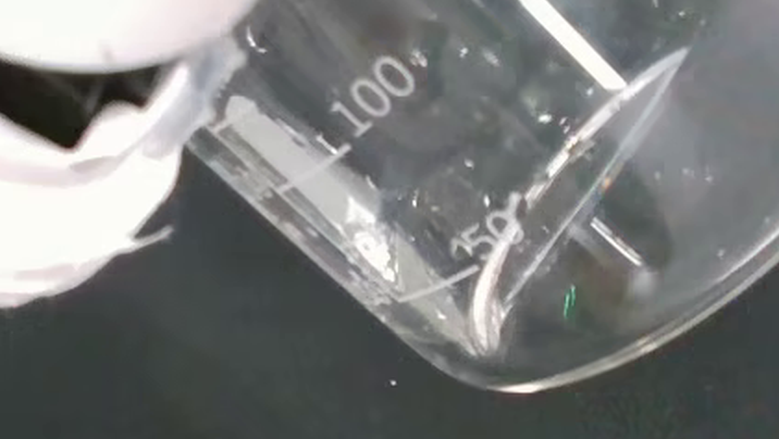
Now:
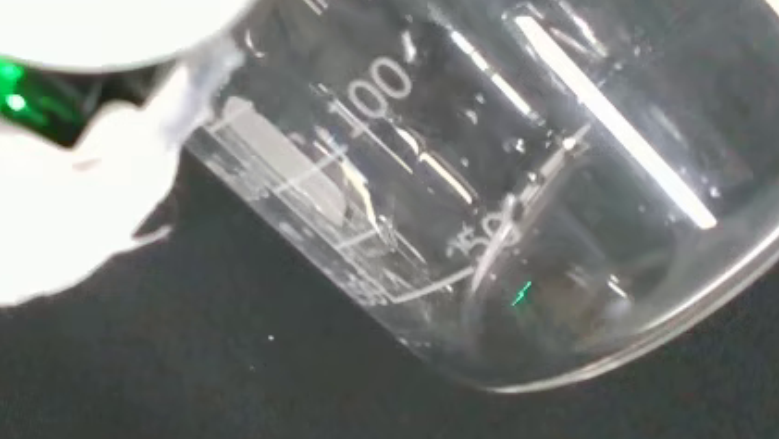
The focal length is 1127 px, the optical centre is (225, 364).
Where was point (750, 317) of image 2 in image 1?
out of view
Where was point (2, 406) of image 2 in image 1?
out of view
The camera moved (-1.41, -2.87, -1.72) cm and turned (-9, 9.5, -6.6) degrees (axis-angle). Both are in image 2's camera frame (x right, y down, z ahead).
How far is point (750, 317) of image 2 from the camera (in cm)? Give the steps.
Match in image 1: out of view, so can't triangulate
Depth by eye ≈ 33.0 cm
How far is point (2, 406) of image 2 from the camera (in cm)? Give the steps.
Match in image 1: out of view, so can't triangulate
Depth by eye ≈ 25.3 cm
